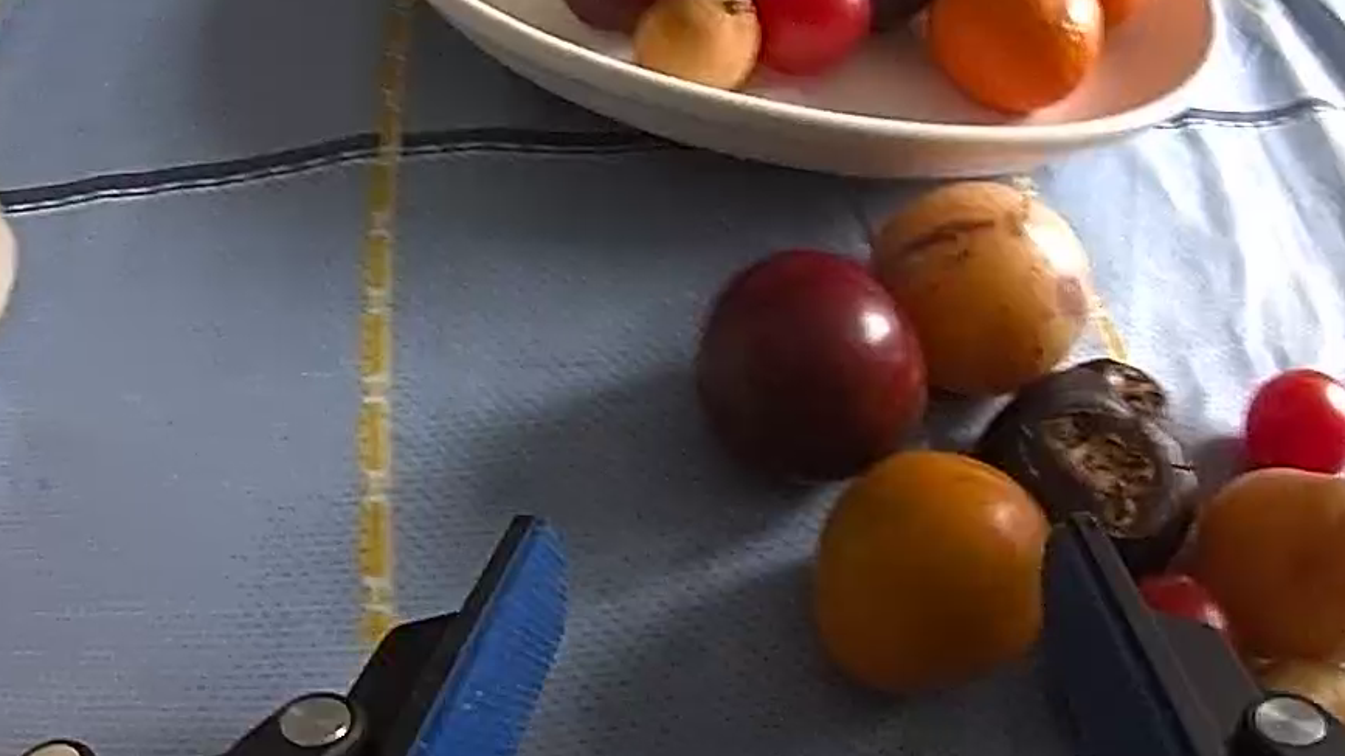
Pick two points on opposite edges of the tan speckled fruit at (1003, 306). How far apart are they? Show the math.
True size ≈ 4.0 cm
Edges: (943, 187), (1038, 375)
Size in pixels = √((1038 − 943)² + (375 − 187)²) = 211 px
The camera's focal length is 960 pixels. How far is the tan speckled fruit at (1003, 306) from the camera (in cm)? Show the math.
Depth = focal length × true size ÷ size in pixels = 960 × 4.0 ÷ 211 = 18.2 cm
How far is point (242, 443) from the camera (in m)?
0.15
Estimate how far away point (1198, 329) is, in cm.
22.0
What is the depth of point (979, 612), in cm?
13.2
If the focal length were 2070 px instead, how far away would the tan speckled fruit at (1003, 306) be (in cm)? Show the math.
Depth = focal length × true size ÷ size in pixels = 2070 × 4.0 ÷ 211 = 39.2 cm
